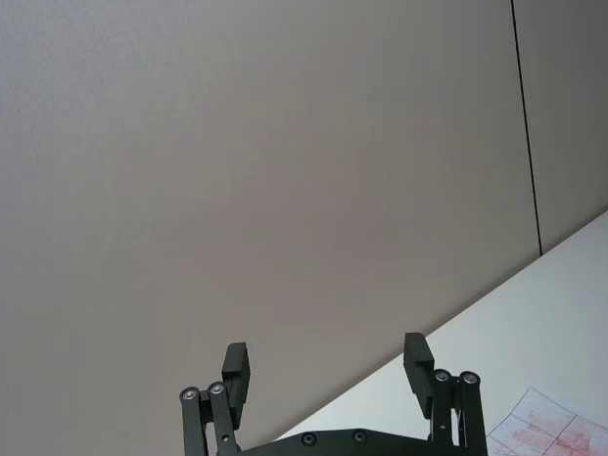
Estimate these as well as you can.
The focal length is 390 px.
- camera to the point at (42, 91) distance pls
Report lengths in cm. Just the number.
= 26.6
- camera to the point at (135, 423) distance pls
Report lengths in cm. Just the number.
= 32.5
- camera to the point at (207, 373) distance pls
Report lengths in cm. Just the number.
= 34.7
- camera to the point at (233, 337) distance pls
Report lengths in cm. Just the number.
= 35.1
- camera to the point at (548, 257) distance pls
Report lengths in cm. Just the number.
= 48.5
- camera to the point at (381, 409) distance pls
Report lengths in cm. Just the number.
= 33.2
